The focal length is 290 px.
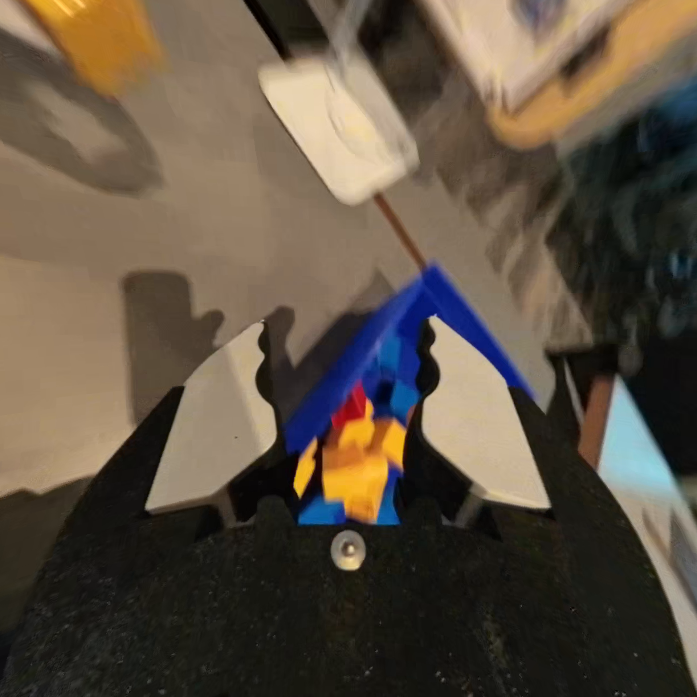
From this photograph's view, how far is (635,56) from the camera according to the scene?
263mm

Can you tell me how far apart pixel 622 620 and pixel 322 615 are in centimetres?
4.5

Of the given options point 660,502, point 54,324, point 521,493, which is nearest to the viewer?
point 521,493

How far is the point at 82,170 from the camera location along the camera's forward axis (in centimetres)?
23.9

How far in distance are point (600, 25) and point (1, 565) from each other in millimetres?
607

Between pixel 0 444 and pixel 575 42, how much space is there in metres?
0.555

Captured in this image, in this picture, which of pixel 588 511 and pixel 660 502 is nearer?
pixel 588 511

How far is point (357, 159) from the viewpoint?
16.04 inches

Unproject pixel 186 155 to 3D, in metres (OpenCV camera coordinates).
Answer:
(-0.159, -0.190, 0.287)

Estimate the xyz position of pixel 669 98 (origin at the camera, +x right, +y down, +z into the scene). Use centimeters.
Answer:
(285.2, -222.3, 260.1)

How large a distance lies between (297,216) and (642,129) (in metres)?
4.431

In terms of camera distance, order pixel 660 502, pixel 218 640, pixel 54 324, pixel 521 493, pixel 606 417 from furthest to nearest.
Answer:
pixel 660 502, pixel 606 417, pixel 54 324, pixel 521 493, pixel 218 640

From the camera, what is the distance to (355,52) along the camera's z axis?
45.2cm

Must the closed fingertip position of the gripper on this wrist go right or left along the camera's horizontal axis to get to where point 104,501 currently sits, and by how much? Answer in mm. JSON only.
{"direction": "left", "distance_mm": 49}

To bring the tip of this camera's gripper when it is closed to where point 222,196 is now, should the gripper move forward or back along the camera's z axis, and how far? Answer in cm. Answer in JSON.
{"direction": "forward", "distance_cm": 15.6}

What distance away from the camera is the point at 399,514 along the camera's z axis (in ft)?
1.020

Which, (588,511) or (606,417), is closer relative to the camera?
(588,511)

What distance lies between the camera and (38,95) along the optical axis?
0.233 metres

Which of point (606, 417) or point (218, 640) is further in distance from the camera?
point (606, 417)

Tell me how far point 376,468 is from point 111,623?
26.3 centimetres

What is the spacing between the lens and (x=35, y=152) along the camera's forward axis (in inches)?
8.87

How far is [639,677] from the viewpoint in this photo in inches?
1.52

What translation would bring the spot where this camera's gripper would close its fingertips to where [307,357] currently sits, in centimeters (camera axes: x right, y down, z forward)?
(-4.4, 2.1, 17.4)

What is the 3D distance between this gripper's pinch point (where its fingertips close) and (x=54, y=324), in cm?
22.6

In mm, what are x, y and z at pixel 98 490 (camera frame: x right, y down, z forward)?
(-52, 30, 61)

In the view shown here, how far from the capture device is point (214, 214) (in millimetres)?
290

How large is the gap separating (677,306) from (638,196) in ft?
3.394
